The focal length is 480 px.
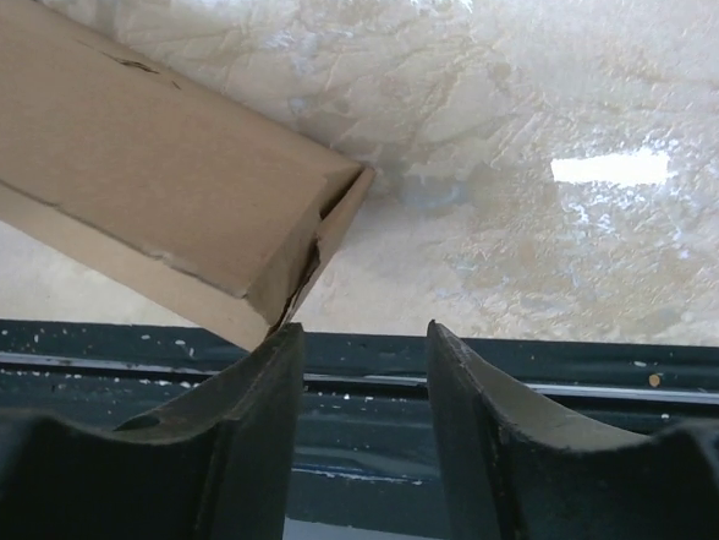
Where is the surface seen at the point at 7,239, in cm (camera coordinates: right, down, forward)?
(-21.5, -1.9, 29.5)

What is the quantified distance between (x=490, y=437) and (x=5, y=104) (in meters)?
0.170

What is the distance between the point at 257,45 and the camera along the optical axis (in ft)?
0.704

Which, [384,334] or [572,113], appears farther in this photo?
[384,334]

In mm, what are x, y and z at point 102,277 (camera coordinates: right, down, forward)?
(-155, 4, 291)

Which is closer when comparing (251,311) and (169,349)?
(251,311)

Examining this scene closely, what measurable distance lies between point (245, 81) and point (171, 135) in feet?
0.270

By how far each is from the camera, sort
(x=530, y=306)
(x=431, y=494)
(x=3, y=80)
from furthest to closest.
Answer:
(x=431, y=494) > (x=530, y=306) > (x=3, y=80)

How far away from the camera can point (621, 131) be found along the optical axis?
0.646 ft

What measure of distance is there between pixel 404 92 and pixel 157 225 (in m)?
0.125

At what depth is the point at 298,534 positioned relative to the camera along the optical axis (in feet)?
1.144

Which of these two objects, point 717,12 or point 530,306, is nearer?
point 717,12

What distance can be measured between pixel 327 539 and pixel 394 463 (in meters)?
0.100

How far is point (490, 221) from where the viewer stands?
225mm

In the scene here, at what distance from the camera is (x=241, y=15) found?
0.691ft

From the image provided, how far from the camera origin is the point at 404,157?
0.222 meters

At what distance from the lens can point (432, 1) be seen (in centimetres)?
19.2

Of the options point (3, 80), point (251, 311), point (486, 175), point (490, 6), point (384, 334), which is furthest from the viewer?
point (384, 334)

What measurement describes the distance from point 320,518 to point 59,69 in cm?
30.2

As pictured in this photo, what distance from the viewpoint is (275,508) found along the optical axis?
0.108 meters

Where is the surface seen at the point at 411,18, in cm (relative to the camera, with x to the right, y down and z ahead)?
(2.1, -10.3, 19.7)

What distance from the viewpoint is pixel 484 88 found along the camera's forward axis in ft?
0.662

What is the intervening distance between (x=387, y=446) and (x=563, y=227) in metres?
0.166
